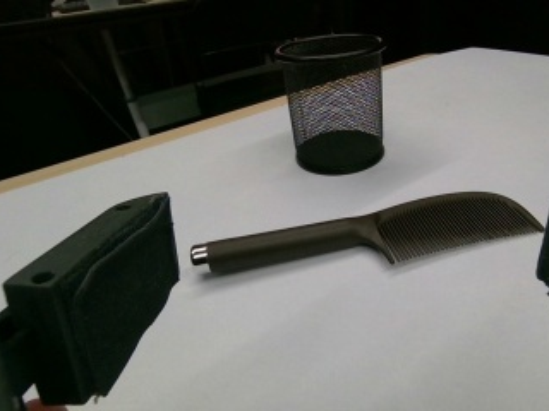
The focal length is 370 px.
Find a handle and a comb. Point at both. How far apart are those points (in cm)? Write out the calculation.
Handle: at (259, 250), depth ≈ 22.6 cm
Comb: at (433, 225), depth ≈ 24.2 cm
Offset across the image ≈ 11.0 cm
Depth offset = 24.2 - 22.6 = 1.6 cm
Total distance = √(offset across the image² + depth offset²) = √(11.0² + 1.6²) = 11.1 cm
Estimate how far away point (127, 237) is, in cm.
7.5
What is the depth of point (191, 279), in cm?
22.8
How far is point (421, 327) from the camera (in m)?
0.185
